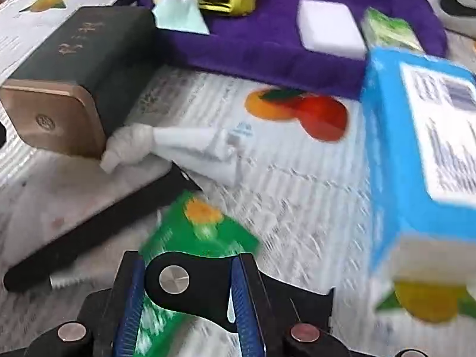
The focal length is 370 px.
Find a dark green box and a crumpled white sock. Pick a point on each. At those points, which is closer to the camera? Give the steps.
Dark green box: pixel (80, 74), depth: about 22.8 cm
Crumpled white sock: pixel (181, 140), depth: about 25.3 cm
Compare the depths: 22.8 < 25.3
Closer to the camera: dark green box
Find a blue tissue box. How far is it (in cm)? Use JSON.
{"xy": [442, 152], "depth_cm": 16.9}
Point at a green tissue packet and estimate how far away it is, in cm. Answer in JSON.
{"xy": [210, 235], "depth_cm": 20.2}
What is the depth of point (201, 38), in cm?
29.2
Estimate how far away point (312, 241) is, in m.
0.208
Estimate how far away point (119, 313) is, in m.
0.082
